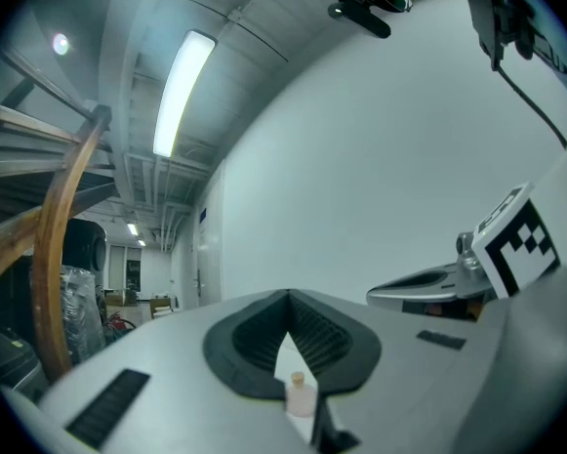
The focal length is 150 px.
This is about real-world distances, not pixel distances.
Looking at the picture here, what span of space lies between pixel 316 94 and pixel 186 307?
11.050ft

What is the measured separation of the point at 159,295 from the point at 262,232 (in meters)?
4.809

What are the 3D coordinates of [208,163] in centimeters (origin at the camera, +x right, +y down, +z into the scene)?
(-101.2, -84.1, 175.9)

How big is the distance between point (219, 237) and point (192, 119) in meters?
1.220

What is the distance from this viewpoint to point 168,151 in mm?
1105

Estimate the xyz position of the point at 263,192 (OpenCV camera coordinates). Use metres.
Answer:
(-0.099, -0.172, 0.728)

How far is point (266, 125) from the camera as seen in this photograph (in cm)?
79.7

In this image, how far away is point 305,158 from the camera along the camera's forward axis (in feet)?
1.786

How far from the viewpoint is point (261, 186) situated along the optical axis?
29.52 inches

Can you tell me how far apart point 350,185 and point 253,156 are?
2.237 ft

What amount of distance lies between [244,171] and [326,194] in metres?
0.662

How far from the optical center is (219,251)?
108.1cm

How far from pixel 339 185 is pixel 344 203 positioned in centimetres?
6.2

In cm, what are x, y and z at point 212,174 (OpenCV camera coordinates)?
(-82.2, -60.0, 154.6)

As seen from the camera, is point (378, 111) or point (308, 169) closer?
point (378, 111)

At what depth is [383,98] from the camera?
319 mm

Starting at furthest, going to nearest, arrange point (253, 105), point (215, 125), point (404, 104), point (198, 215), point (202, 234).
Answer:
1. point (198, 215)
2. point (202, 234)
3. point (215, 125)
4. point (253, 105)
5. point (404, 104)

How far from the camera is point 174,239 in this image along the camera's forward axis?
356.8 cm

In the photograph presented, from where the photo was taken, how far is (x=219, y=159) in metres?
1.422

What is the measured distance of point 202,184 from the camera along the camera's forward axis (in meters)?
1.842

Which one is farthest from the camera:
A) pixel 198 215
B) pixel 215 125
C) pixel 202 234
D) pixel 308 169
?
pixel 198 215

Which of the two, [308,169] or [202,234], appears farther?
[202,234]

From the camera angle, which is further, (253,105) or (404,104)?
(253,105)
